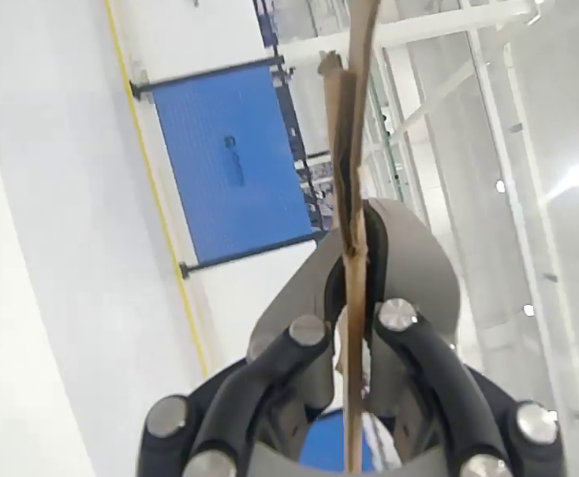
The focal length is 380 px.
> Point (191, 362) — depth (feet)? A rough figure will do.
roughly 10 feet
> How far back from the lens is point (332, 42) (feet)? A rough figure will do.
roughly 11 feet
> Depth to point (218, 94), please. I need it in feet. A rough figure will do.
roughly 10 feet
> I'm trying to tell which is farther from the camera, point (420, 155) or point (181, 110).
point (420, 155)
